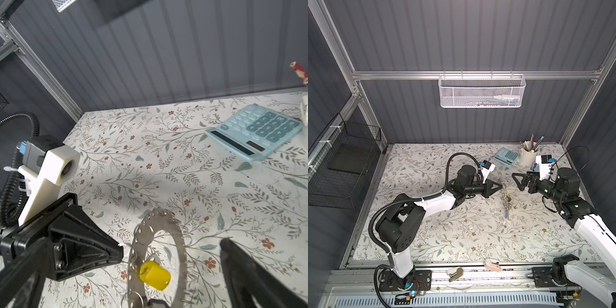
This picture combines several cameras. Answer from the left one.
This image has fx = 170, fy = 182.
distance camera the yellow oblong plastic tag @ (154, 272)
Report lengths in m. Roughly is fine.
About 0.18 metres.

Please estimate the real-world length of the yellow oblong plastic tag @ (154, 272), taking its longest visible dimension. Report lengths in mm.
Around 37 millimetres long.

